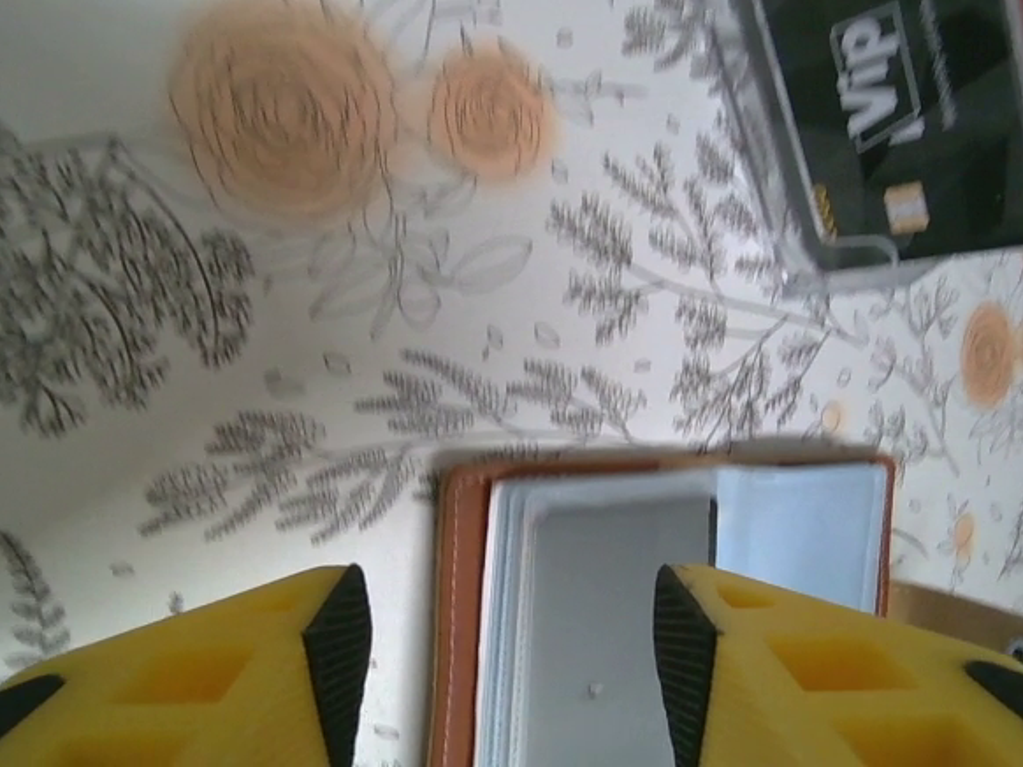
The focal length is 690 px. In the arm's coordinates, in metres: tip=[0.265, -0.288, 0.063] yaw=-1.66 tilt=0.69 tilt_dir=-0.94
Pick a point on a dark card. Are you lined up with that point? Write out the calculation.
Dark card: pixel (914, 97)
Spot straight below the gripper: (380, 519)
Error right in the picture ~ 0.117 m
Error up in the picture ~ 0.090 m
Picture right, in the arm's axes = (cos(yaw), sin(yaw)) = (cos(-1.66), sin(-1.66)) = (-0.089, -0.996)
Picture up, in the arm's axes = (-sin(yaw), cos(yaw)) = (0.996, -0.089)
Move = error right * picture right + error up * picture up = 0.117 * (-0.089, -0.996) + 0.090 * (0.996, -0.089) = (0.079, -0.125) m
New position = tip + move = (0.265, -0.288) + (0.079, -0.125) = (0.344, -0.413) m
Distance to move = sqrt(0.079**2 + (-0.125)**2) = 0.148 m
Lined up (within 0.02 m)? 0.148 >= 0.02, so no
